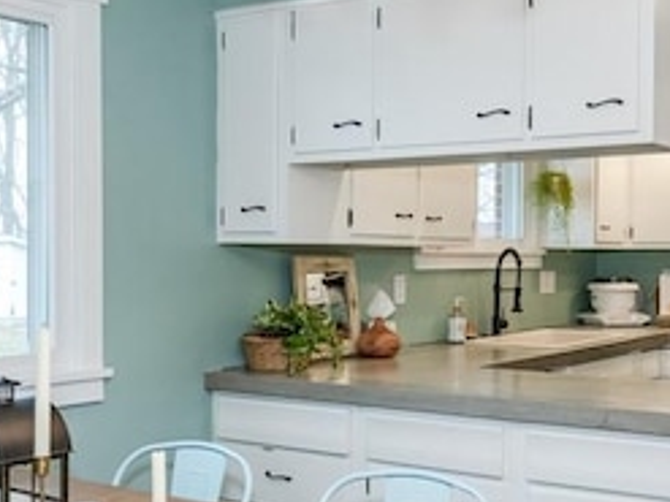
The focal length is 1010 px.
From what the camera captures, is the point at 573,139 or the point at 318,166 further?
the point at 318,166

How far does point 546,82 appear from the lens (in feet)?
8.93

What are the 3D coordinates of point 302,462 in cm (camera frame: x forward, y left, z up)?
(317, 9, -66)

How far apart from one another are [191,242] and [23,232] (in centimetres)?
56

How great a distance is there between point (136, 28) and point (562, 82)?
1.38 meters

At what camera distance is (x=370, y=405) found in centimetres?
300

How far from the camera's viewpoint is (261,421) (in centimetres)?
330

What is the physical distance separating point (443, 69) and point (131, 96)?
0.99 metres

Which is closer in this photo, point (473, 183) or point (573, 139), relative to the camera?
point (573, 139)

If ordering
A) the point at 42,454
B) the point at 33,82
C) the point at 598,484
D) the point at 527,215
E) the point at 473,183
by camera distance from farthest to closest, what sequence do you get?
the point at 527,215
the point at 473,183
the point at 33,82
the point at 598,484
the point at 42,454

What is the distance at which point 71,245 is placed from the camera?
10.1 feet

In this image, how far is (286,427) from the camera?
322cm

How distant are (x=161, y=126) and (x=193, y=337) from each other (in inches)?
27.5

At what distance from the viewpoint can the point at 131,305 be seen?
3.22 metres

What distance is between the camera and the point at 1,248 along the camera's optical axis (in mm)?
2994

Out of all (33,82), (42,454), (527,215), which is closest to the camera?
(42,454)

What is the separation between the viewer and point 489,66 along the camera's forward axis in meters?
2.85

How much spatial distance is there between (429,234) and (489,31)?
3.78ft

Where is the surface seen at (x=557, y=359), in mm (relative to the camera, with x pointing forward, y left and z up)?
(3790, -857, -416)

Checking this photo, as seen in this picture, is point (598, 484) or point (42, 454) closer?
point (42, 454)

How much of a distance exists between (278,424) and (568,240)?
2.55 metres

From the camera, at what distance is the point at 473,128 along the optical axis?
113 inches

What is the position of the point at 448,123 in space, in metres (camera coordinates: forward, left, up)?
(2.94, -0.34, 0.37)
